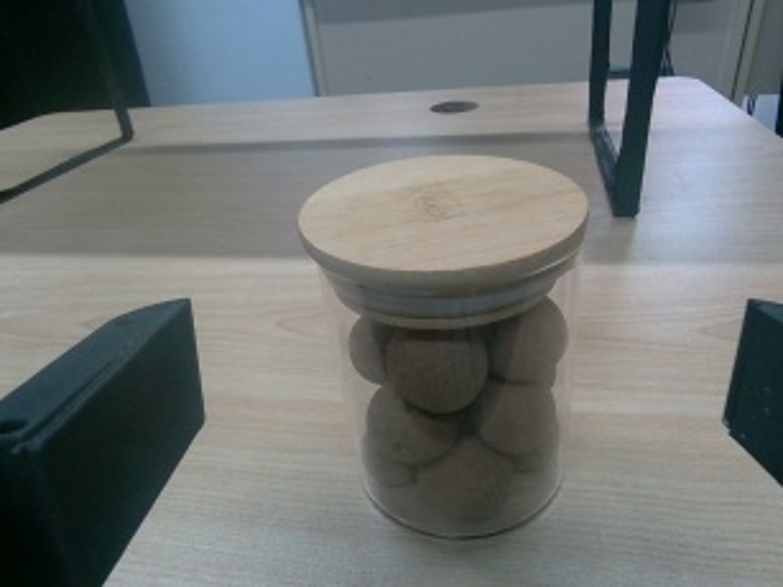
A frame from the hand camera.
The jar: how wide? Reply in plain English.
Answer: Somewhere near 65 mm.
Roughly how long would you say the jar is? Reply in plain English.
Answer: close to 114 mm
